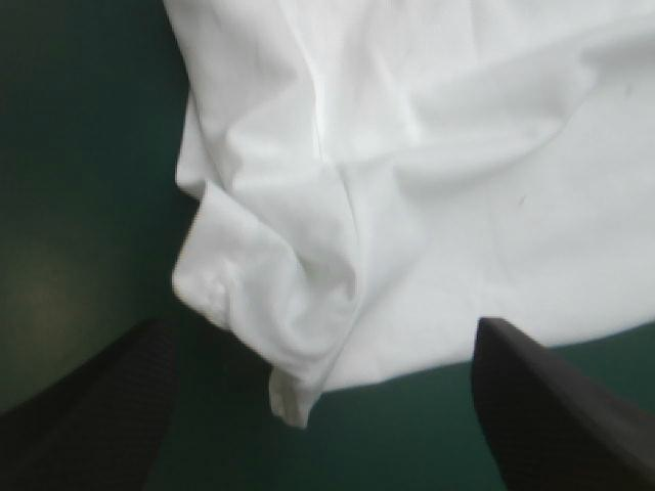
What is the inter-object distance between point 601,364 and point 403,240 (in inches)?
4.82

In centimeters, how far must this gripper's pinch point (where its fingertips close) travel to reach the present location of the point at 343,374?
12.7

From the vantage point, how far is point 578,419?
0.076m

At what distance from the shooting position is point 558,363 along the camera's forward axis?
95 mm

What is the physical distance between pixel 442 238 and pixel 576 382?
0.161 metres

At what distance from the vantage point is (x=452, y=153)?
0.784 feet

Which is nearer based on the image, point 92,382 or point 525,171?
point 92,382

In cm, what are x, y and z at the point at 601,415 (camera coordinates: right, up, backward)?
(4.2, -3.0, -7.7)

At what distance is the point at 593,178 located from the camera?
254 millimetres

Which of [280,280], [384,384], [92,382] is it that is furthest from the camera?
[384,384]

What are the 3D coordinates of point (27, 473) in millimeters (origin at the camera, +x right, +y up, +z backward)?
(-36, -31, -63)

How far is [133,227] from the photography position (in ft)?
0.756

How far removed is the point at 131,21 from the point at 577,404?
0.225 metres

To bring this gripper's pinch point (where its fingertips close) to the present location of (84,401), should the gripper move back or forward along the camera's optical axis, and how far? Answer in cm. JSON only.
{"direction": "back", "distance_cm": 3.9}

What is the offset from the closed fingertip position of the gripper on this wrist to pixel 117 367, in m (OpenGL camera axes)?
(-0.038, 0.005, 0.029)

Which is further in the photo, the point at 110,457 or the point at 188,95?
the point at 188,95

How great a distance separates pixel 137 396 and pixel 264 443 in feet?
0.510

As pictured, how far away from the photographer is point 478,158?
0.803 feet

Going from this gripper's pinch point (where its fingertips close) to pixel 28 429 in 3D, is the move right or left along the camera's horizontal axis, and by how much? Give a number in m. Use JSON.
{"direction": "left", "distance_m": 0.043}

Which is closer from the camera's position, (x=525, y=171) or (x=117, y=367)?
(x=117, y=367)

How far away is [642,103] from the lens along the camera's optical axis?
0.255 meters

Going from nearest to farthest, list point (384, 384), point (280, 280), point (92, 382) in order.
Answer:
point (92, 382) → point (280, 280) → point (384, 384)

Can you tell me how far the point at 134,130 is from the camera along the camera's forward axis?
22.9cm

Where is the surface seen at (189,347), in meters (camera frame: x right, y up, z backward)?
(-0.061, -0.058, -0.233)

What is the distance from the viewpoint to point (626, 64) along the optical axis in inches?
9.97

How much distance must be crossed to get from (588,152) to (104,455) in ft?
0.815
